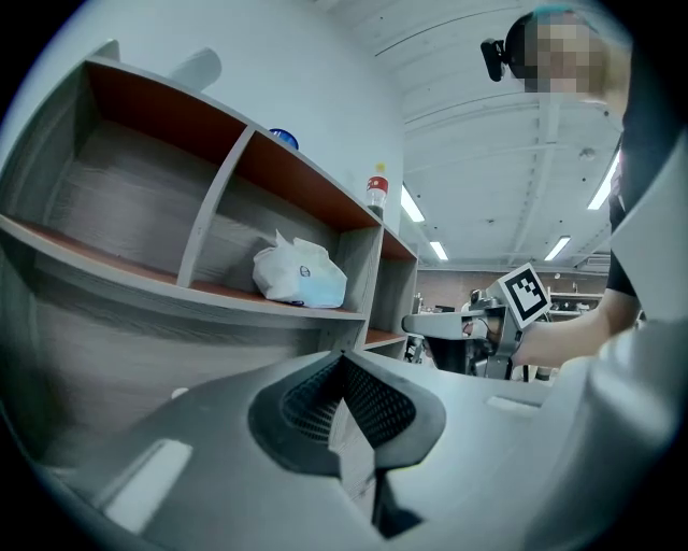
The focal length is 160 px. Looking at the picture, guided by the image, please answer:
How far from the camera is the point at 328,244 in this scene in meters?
0.42

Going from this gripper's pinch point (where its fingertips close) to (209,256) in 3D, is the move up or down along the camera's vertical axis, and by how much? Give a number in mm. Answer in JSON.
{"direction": "up", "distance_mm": 81}

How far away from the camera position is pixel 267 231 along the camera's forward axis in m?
0.30

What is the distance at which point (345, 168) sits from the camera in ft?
1.51

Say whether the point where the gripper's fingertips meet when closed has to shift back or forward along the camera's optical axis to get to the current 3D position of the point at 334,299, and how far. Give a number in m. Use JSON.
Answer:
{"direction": "forward", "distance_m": 0.174}

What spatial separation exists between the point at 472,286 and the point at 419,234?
256.6 cm

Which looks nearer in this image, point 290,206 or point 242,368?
point 242,368

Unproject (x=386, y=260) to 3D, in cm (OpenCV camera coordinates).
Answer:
(16.3, -4.7, 61.8)

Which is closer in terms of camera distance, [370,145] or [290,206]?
[290,206]

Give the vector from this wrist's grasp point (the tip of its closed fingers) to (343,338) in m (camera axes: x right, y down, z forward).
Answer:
(-0.010, 0.095, 0.244)

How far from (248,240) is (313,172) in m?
0.17

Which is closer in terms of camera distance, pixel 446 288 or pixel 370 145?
pixel 370 145

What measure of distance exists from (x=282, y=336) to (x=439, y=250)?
4047 millimetres

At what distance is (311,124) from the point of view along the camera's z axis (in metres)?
0.35

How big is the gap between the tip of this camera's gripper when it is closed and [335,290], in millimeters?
176

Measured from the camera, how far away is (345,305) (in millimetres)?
378

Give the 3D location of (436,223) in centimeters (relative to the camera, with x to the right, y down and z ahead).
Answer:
(192.0, -103.5, 303.4)

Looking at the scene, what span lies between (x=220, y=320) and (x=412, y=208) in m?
2.43

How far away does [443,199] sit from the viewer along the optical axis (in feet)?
7.68

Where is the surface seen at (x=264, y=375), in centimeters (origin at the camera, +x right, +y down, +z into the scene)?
(-3.9, 5.0, 6.8)

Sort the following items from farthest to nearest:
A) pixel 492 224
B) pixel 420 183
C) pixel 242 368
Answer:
1. pixel 492 224
2. pixel 420 183
3. pixel 242 368

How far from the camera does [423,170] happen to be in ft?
6.29

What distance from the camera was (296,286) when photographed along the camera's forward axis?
0.21 metres

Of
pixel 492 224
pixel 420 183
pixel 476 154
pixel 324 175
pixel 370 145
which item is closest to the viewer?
pixel 324 175

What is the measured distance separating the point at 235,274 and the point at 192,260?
0.472ft

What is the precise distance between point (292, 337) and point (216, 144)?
1.283ft

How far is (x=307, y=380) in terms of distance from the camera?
0.07 meters
